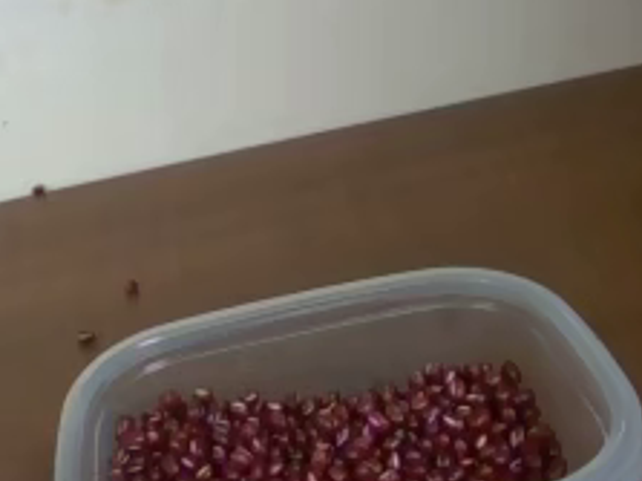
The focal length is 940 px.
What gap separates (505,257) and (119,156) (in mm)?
277

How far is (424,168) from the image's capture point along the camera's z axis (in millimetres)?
568

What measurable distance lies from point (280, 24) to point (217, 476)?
375mm

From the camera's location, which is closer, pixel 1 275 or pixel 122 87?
pixel 1 275

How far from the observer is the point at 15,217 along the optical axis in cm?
58.6

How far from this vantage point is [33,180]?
0.612m

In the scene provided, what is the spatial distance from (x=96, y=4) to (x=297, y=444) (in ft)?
1.192

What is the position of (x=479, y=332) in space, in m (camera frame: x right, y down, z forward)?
(0.052, 0.031, 0.319)

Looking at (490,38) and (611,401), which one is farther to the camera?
(490,38)

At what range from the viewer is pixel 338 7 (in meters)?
0.602

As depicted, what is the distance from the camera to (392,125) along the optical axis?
632 mm

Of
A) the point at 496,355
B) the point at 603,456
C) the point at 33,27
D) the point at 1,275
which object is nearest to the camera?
the point at 603,456

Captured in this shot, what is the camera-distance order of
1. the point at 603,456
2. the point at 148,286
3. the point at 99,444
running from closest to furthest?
1. the point at 603,456
2. the point at 99,444
3. the point at 148,286

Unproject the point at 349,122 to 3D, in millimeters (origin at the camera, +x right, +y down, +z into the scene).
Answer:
(17, -80, 639)

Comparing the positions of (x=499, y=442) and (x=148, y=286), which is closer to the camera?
(x=499, y=442)

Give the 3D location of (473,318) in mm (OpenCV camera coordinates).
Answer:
(49, 26, 317)

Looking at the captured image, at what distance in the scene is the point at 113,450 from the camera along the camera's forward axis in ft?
0.949

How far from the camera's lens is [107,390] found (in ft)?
0.968

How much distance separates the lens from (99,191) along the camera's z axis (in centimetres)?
60.4

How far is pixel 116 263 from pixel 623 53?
373mm

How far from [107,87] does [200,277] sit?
0.174 m

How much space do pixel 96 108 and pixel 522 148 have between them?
0.268 meters

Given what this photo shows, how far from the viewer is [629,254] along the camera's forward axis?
1.503 ft
